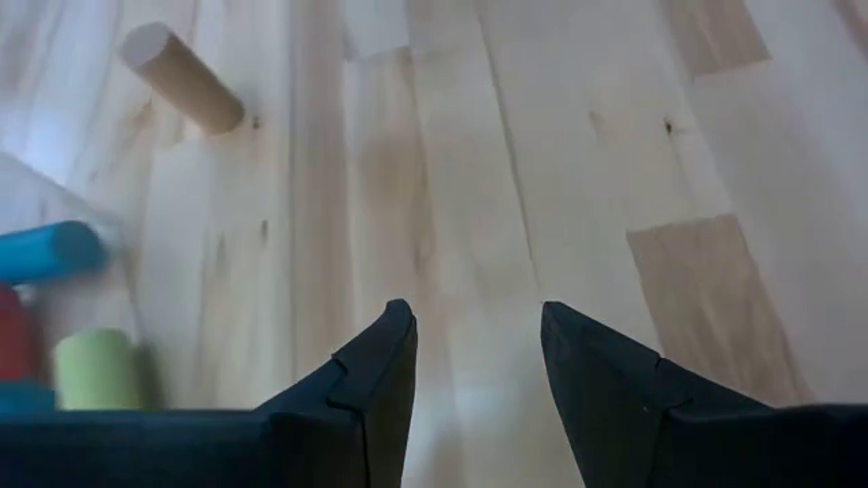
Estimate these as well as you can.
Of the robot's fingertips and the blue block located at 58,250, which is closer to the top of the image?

the blue block located at 58,250

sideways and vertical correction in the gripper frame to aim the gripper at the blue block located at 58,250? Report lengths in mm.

214mm to the left / 25mm down

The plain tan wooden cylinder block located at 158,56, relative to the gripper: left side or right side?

left

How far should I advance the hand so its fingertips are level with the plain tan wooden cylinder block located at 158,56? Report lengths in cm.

14.3cm

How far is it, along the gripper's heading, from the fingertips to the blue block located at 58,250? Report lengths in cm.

12.1cm

